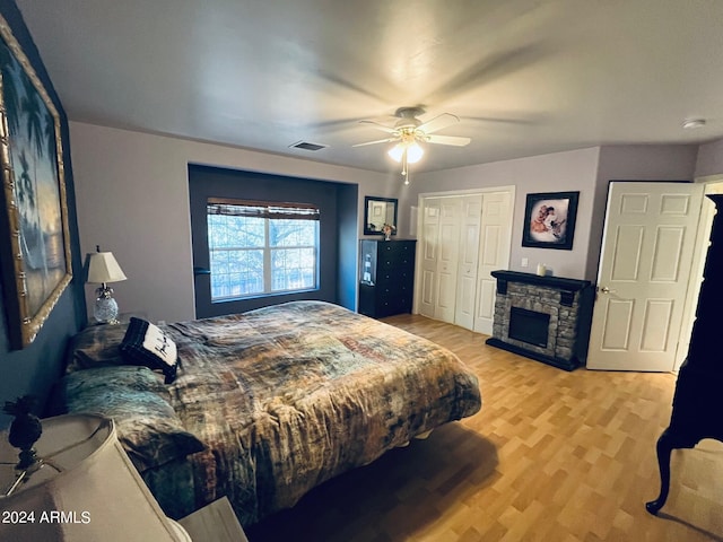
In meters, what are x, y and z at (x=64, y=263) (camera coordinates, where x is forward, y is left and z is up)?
(2.02, 1.92, 0.05)

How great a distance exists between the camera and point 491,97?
7.14 ft

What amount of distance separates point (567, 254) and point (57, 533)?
4342mm

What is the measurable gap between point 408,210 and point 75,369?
4.88 m

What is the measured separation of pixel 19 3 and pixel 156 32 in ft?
1.62

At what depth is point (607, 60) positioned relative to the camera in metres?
1.65

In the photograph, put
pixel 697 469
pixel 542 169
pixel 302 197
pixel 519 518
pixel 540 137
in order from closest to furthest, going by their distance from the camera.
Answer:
pixel 519 518 → pixel 697 469 → pixel 540 137 → pixel 542 169 → pixel 302 197

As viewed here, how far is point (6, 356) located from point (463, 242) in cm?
472

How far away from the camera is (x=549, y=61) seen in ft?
5.52

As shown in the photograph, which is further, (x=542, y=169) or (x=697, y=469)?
(x=542, y=169)

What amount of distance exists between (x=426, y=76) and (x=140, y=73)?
1.78 metres

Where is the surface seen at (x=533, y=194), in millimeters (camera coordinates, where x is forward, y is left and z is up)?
(3893, -2154, 953)

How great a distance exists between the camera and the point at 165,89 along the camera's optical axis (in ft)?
7.12

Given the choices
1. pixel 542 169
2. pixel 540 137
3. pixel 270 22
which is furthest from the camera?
pixel 542 169

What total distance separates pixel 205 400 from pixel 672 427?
2523mm

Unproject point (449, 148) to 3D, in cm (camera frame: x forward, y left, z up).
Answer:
(357, -100, 141)

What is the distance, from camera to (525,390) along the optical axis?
3023 mm

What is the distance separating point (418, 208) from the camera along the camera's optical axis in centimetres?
546

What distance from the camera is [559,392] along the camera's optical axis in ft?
9.85

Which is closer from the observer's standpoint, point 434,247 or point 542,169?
point 542,169

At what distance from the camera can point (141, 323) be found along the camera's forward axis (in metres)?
2.01

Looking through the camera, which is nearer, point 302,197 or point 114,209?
point 114,209

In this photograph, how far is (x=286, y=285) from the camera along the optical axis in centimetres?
530
